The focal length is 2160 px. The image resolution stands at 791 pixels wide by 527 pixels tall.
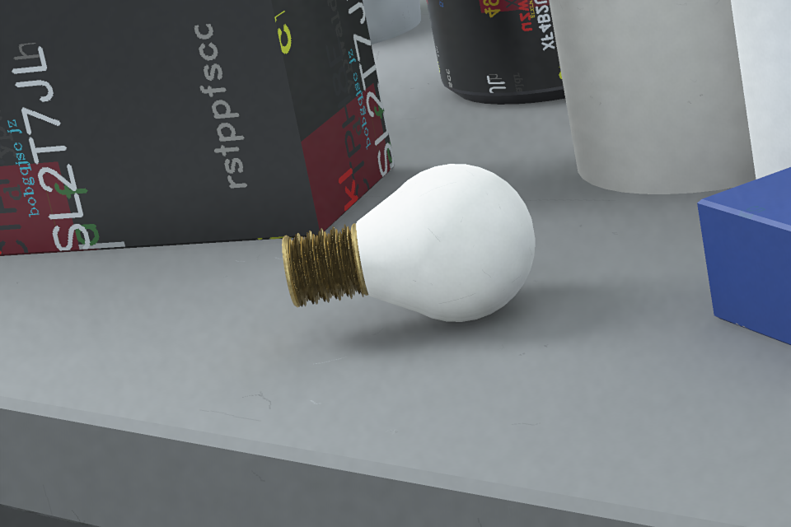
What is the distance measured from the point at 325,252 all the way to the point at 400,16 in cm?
30.8

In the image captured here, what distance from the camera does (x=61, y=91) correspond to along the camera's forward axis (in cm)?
57.4

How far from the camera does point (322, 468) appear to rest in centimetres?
42.7

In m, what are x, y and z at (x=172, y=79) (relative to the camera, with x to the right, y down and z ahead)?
(-0.058, -0.048, 0.561)

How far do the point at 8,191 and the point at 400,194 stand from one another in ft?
0.523

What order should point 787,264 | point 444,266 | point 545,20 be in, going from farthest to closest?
point 545,20
point 444,266
point 787,264

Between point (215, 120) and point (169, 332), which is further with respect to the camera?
point (215, 120)

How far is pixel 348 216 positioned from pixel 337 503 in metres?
0.159

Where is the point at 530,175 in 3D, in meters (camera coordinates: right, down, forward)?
(0.036, -0.024, 0.579)

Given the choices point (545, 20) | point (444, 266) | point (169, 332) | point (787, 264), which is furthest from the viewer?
point (545, 20)

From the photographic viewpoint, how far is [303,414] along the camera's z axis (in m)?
0.449

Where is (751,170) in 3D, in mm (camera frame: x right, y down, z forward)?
(88, -23, 535)

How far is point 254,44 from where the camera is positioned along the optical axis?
54.8 cm

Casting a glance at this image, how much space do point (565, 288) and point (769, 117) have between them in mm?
61

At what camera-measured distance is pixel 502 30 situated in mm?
640

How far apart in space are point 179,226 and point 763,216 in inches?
7.76

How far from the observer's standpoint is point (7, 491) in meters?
0.503

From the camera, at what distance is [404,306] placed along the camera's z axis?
1.569 ft

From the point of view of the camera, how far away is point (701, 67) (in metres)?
0.527

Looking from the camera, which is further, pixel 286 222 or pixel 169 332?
pixel 286 222

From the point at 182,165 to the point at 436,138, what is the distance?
0.093 m

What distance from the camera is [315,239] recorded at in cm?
47.9

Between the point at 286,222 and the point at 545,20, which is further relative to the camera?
the point at 545,20
